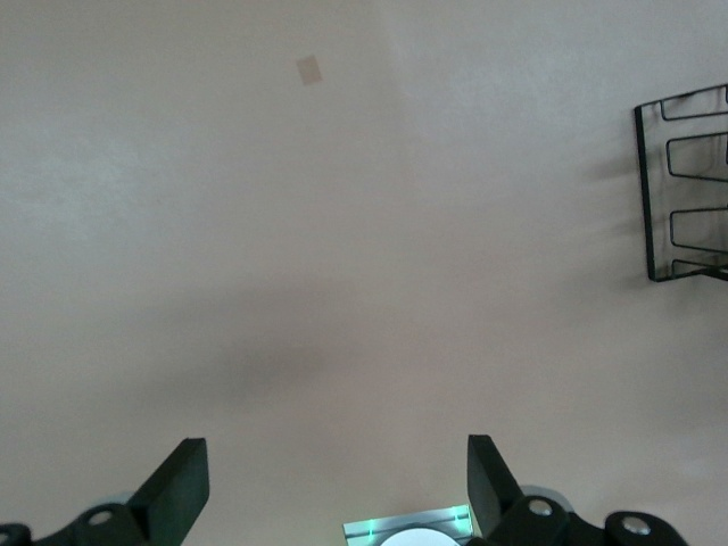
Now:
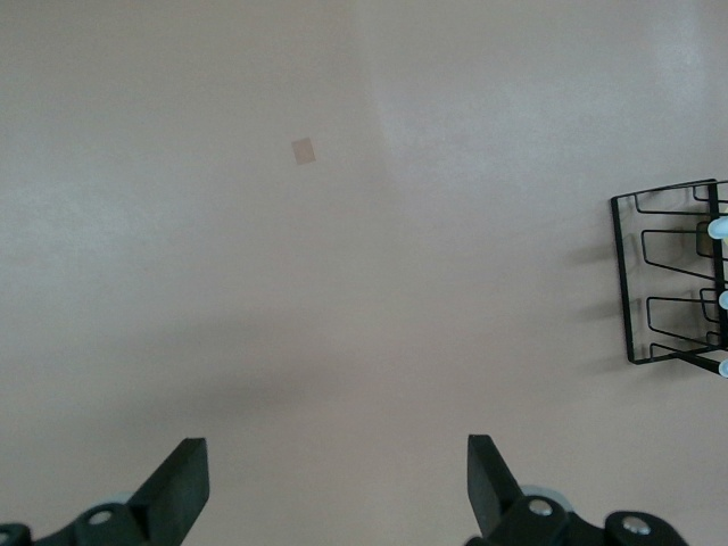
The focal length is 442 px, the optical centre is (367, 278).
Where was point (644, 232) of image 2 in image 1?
[669, 142]
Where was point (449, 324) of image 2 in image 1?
[465, 247]
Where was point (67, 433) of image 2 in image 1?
[96, 366]
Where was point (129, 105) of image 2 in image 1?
[126, 28]
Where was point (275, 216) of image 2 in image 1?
[283, 141]
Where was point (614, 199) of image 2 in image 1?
[638, 108]
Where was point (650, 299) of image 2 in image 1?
[673, 214]
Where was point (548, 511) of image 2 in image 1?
on the gripper
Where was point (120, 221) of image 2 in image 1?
[127, 153]
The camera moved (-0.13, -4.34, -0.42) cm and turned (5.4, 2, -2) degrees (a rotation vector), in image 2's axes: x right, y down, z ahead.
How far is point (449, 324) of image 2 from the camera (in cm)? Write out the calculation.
Same point in image 1: (465, 247)
Lens distortion: small
Without the rotation = (465, 247) rotated by (-5.4, -2, 2) degrees = (449, 292)
Disparity in y = 292 - 324 = -32 px
Pixels from centre = 292 - 278 = 14 px
Depth = (focal length * move down - pixels from centre * move ahead) / disparity = (442 * (-4.34) - 14 * (-0.42)) / (-32) = (-1918.28 - (-5.88)) / (-32) = -1912.4 / (-32) = 59.8 cm
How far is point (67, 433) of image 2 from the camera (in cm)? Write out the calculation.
Same point in image 1: (96, 366)
Lens distortion: small
Without the rotation = (96, 366) rotated by (-5.4, -2, 2) degrees = (64, 402)
Disparity in y = 402 - 433 = -31 px
Pixels from centre = 402 - 278 = 124 px
Depth = (focal length * move down - pixels from centre * move ahead) / disparity = (442 * (-4.34) - 124 * (-0.42)) / (-31) = (-1918.28 - (-52.08)) / (-31) = -1866.2 / (-31) = 60.2 cm
